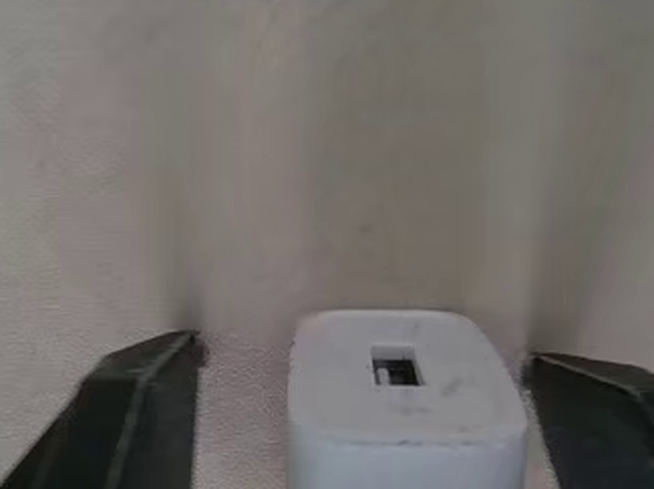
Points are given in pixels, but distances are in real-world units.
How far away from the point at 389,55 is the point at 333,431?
0.046m

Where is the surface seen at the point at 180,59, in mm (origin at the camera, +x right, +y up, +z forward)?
(-18, 22, 97)

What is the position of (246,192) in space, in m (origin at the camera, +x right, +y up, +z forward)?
(-0.010, 0.006, 0.101)

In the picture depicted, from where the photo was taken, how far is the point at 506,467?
0.255 feet

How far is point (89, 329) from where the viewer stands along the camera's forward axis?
105 mm

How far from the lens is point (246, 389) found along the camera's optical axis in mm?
106

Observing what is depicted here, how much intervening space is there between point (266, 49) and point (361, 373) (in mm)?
40

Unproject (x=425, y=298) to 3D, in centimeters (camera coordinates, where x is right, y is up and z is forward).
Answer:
(1.3, -0.7, 10.3)

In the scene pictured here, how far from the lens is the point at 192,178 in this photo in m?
0.100

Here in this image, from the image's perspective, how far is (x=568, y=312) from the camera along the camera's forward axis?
0.104 metres

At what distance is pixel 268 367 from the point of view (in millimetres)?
105

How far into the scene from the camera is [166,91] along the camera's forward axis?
0.098m

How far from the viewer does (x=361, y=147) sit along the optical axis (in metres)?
0.099

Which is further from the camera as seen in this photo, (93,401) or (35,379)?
(35,379)

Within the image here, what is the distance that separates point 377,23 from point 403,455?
0.166 ft

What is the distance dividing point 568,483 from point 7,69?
84mm

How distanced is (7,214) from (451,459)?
64mm

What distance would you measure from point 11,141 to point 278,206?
0.035m

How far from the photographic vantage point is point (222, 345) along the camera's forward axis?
105 millimetres
